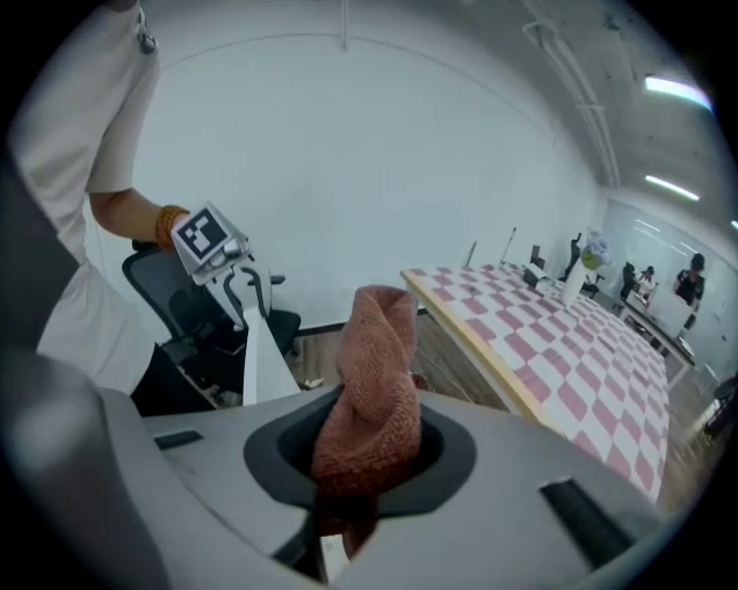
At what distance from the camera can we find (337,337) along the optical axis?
142.5 centimetres

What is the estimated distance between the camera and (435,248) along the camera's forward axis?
135.9 centimetres

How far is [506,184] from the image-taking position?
124.3cm

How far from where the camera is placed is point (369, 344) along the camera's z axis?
9.5 centimetres

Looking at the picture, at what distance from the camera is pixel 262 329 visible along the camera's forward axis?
27.0 centimetres

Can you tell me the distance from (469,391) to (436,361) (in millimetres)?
317

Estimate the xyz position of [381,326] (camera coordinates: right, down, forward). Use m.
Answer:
(0.007, 0.018, 0.101)

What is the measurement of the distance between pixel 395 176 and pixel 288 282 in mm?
1012

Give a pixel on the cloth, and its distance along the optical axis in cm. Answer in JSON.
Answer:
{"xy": [374, 380], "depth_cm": 8.4}

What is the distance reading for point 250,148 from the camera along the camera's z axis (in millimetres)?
688

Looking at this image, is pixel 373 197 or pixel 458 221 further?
pixel 458 221

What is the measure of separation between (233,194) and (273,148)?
13.64 inches

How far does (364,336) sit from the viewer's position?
0.099 meters

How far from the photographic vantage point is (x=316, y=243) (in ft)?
3.541

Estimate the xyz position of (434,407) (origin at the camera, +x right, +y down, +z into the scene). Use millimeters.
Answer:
(31, 53, 71)

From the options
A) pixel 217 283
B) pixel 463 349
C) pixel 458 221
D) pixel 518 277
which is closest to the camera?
pixel 217 283

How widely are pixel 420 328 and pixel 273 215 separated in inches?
56.92

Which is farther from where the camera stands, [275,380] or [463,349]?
[463,349]
